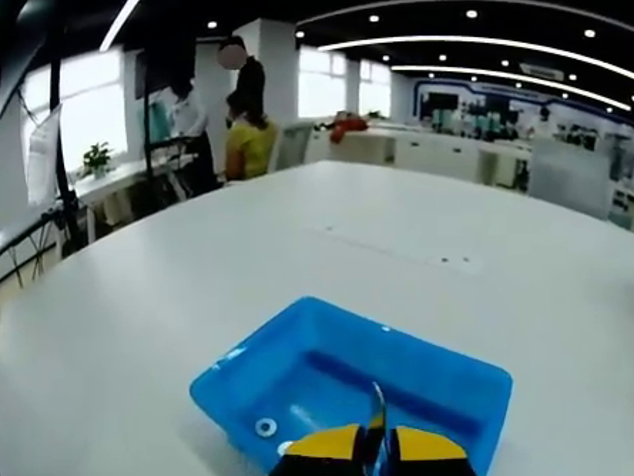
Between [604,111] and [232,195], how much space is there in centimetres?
606.3

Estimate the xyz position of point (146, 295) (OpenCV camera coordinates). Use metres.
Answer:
(-0.234, 0.067, 0.353)

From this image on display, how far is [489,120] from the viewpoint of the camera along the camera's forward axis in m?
4.231

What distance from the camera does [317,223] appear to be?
0.536 meters

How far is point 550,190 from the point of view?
3.588ft

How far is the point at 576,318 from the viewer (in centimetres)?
24.3

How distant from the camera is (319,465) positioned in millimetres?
64

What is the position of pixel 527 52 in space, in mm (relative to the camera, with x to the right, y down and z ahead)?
(3055, -3160, 3216)

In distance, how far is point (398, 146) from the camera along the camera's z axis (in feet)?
8.464

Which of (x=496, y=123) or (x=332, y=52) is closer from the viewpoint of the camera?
(x=496, y=123)

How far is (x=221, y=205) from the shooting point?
0.689 m

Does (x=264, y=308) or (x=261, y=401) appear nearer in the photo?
(x=261, y=401)

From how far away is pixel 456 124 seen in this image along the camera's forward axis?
4580 mm

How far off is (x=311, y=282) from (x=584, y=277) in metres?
0.412

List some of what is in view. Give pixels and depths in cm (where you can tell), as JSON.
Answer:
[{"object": "washer", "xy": [267, 426], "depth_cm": 18.0}, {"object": "tweezers", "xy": [378, 418]}, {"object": "container", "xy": [344, 378], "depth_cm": 21.4}]

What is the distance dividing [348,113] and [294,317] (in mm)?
3283

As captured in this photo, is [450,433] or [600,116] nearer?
[450,433]

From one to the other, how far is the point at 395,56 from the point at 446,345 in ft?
19.894
